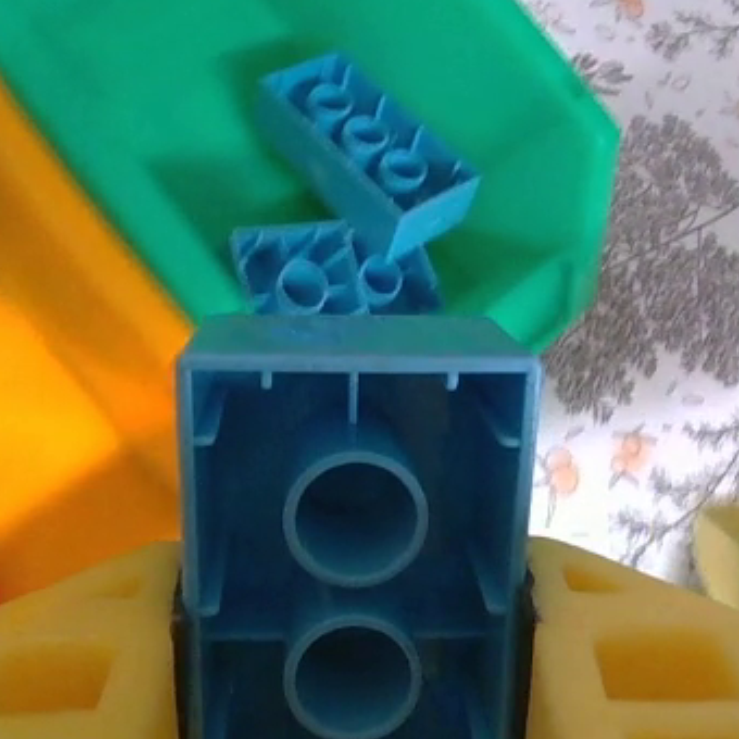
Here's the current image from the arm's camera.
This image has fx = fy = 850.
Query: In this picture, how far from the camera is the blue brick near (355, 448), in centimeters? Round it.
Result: 8
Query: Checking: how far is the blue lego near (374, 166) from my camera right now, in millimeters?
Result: 243
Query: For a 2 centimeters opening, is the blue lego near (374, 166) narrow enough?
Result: No.
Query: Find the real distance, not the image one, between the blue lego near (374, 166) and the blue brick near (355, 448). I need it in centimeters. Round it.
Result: 17
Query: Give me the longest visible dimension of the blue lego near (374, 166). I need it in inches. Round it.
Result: 3
